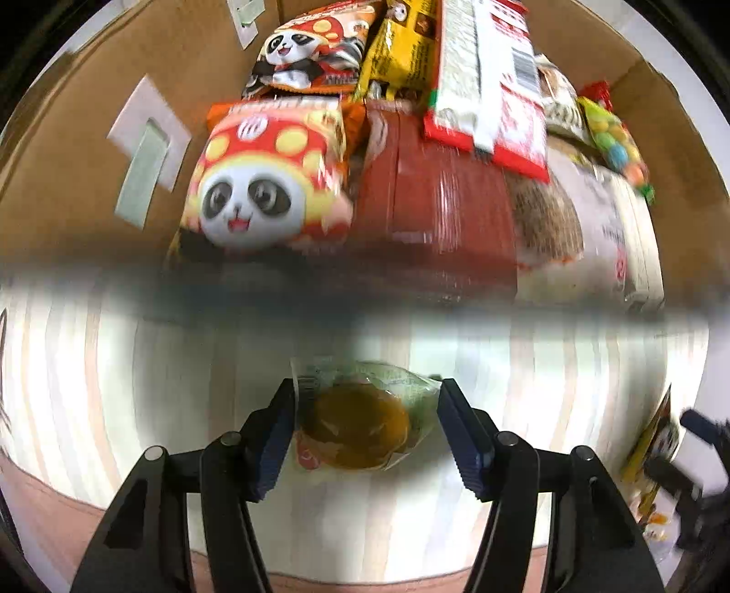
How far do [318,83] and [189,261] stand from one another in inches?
3.94

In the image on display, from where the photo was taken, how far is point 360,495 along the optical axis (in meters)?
0.10

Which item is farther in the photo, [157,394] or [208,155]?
[157,394]

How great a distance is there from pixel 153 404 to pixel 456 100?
0.16 metres

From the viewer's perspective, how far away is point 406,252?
0.07m

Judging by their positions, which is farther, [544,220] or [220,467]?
[544,220]

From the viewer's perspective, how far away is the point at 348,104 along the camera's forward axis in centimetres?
8.3

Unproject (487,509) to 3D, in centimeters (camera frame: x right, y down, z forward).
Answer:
(5.9, 9.8, 10.2)

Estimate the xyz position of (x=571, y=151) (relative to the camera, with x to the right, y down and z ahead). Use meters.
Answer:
(0.138, -0.107, 0.128)

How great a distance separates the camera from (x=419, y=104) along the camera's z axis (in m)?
0.09

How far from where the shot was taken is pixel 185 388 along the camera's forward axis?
3.59 inches

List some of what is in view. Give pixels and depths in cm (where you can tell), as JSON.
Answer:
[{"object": "jelly cup", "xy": [360, 424], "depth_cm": 9.1}, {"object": "box", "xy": [68, 151]}]

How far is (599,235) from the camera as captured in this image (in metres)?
0.08

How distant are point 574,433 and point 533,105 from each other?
0.516 feet

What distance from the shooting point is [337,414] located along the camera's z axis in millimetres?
91

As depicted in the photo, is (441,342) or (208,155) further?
(441,342)

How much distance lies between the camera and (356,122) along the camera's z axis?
3.27 inches
